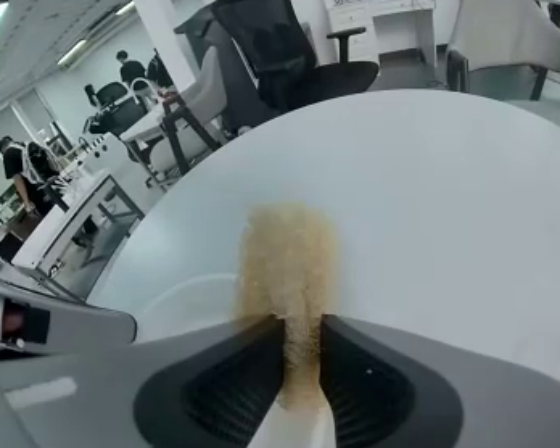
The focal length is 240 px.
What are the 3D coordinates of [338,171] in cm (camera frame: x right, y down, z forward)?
(5.8, -5.2, 23.5)

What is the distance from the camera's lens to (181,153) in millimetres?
993

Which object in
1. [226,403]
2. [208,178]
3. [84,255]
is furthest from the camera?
[84,255]

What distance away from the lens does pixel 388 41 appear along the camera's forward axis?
5.936 feet

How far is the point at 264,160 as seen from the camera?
296 millimetres

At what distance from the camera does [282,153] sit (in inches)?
11.36

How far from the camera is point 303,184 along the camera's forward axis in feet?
0.795

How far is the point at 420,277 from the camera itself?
0.145 metres

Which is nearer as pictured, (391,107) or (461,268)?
(461,268)

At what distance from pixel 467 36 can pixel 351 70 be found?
0.662 metres

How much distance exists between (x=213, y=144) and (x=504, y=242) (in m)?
1.068

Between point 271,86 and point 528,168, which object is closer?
point 528,168

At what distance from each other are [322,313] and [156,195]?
8.051 ft

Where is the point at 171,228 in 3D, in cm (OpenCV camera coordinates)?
(-12.8, 0.6, 28.0)

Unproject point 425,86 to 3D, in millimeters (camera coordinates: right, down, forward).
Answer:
(1113, -1058, 1513)

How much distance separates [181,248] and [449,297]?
243 mm

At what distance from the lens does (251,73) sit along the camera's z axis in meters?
1.517

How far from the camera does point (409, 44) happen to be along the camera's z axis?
1.790 metres

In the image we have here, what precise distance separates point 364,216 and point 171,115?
97.4 centimetres

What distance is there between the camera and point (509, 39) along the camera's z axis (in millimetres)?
433

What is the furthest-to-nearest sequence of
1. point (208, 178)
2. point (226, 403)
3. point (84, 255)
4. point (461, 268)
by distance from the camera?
point (84, 255)
point (208, 178)
point (461, 268)
point (226, 403)

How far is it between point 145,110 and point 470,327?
248.5 centimetres

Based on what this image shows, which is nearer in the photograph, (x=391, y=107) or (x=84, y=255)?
(x=391, y=107)
